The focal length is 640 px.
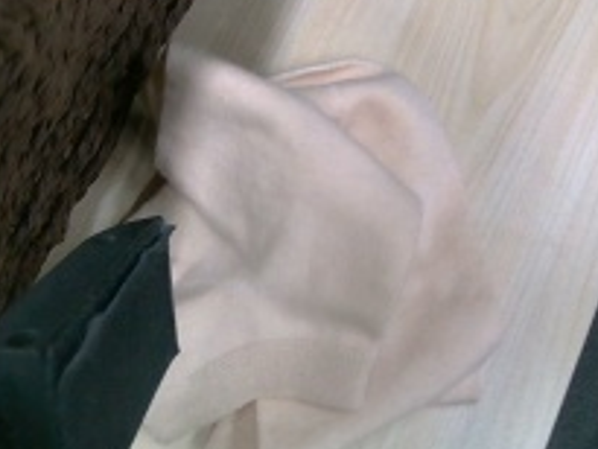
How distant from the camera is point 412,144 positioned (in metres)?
0.21

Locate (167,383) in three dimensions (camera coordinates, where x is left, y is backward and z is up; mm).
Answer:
(37, -183, -45)

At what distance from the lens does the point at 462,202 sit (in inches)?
8.43

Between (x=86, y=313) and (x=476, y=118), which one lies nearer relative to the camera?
(x=86, y=313)

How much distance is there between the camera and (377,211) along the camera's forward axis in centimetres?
17.3

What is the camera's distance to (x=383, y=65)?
0.708ft

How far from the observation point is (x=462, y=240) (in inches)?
8.30

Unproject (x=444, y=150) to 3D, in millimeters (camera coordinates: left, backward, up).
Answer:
(-50, -213, 25)

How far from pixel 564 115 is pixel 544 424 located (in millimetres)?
111

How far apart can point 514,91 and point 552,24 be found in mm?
31

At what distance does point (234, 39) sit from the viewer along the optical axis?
208mm

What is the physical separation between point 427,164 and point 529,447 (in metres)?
0.10

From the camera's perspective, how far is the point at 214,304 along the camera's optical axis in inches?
7.28

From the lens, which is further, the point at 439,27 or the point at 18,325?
the point at 439,27

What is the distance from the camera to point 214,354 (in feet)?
0.61

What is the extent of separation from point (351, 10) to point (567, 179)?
0.323 feet

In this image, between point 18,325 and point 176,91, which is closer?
point 18,325
